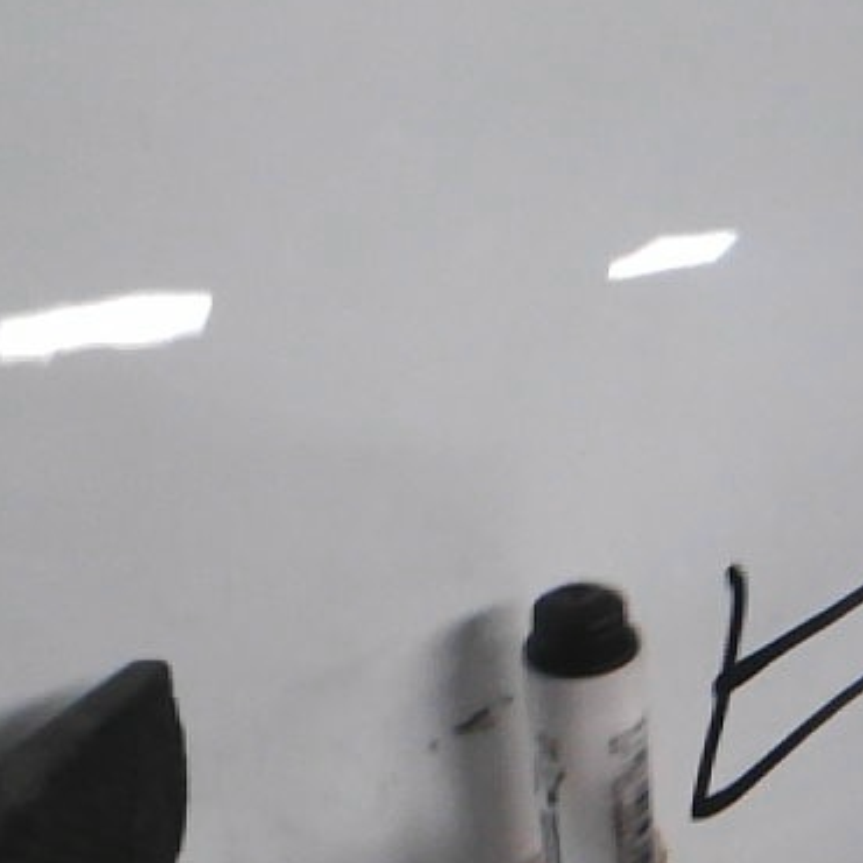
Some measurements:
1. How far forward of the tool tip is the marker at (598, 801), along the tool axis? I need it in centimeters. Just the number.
3.8
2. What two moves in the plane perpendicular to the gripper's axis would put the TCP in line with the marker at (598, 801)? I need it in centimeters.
right: 0.3, then down: 3.6
